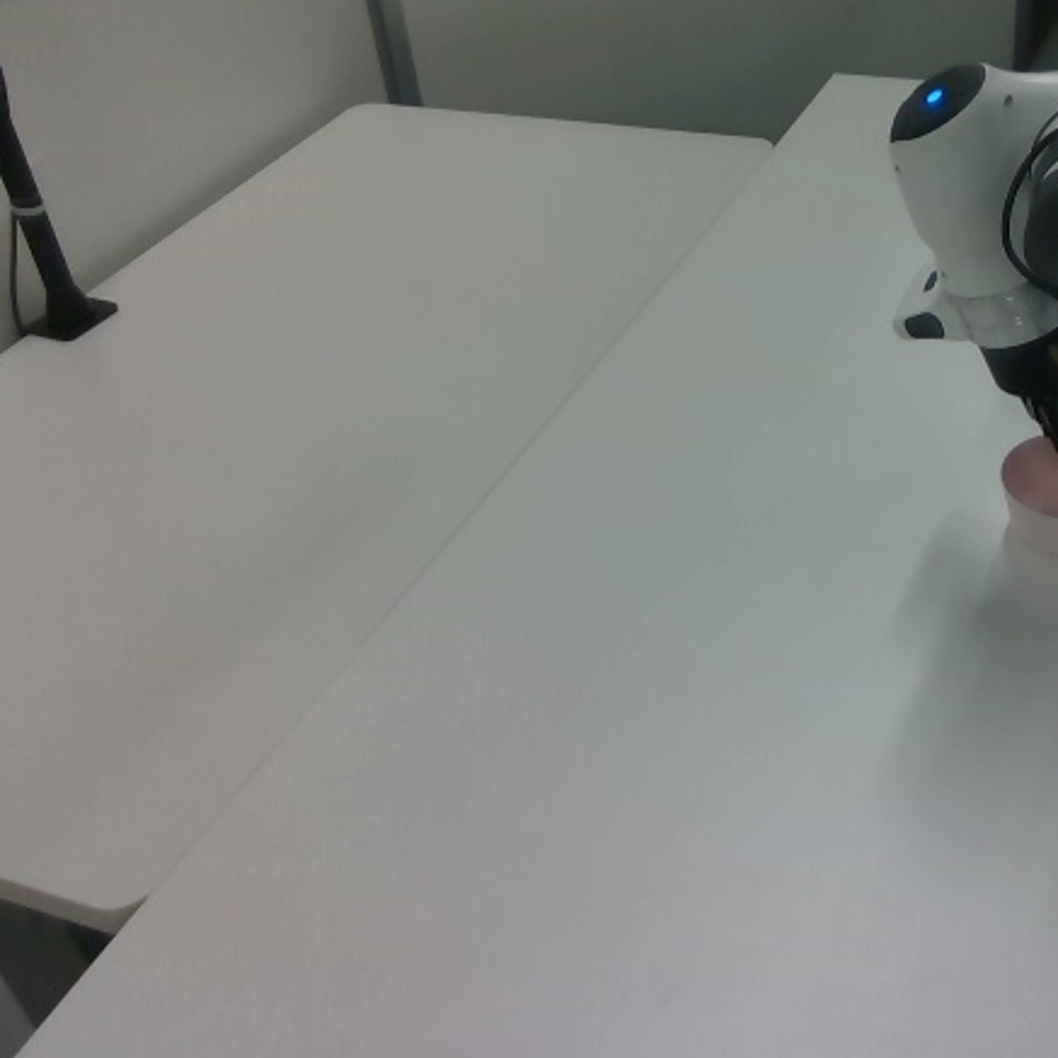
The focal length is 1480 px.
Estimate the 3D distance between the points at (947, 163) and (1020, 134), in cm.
5.0
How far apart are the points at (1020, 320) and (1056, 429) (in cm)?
11.6
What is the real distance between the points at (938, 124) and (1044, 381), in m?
0.21
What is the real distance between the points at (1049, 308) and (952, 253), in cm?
7.9
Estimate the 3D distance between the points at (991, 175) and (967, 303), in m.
0.10
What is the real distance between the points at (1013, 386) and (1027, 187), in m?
0.16
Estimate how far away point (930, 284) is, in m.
1.04
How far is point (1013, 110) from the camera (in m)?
0.91
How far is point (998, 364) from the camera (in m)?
1.03
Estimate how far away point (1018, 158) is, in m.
0.93
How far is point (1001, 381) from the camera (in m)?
1.05
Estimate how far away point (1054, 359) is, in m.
1.02
